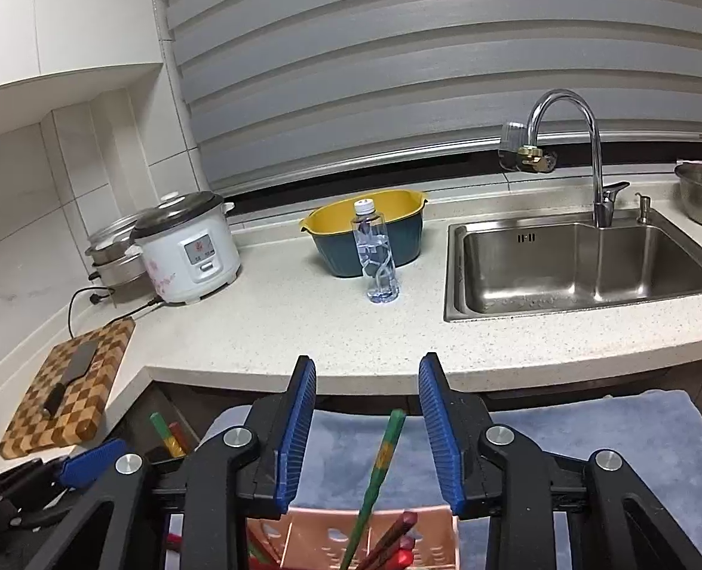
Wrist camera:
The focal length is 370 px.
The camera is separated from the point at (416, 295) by 64.6cm.
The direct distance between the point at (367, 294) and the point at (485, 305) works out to 34.1cm.
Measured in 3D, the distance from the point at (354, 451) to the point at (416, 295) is 30.3cm.
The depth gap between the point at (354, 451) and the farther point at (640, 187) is 29.8cm.
